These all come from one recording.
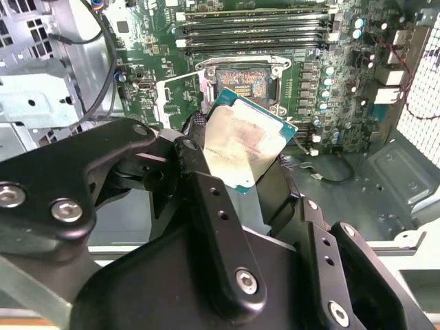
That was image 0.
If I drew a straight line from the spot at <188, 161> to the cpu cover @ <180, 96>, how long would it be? Roughly 9.1 inches.
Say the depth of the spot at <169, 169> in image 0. Roughly 4.2 inches.
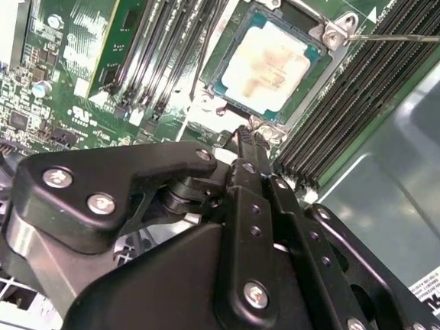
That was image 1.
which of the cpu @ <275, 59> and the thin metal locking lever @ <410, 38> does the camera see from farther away The cpu.
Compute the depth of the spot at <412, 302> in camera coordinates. Roughly 3.5 inches.
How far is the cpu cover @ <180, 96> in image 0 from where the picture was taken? Roughly 12.4 inches.
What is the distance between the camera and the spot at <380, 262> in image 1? Roughly 4.0 inches.
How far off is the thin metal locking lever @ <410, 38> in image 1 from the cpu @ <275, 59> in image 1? Roughly 2.8 inches.
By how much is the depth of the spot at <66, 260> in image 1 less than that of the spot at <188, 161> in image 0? 1.4 inches.
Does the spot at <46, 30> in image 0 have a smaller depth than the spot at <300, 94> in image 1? No.
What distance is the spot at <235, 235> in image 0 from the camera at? Roughly 2.9 inches.
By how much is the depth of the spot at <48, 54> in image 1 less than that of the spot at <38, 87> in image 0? 1.6 inches.
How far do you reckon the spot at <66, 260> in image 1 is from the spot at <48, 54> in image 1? Roughly 6.6 inches.
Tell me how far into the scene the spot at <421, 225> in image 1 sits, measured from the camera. Roughly 5.9 inches.
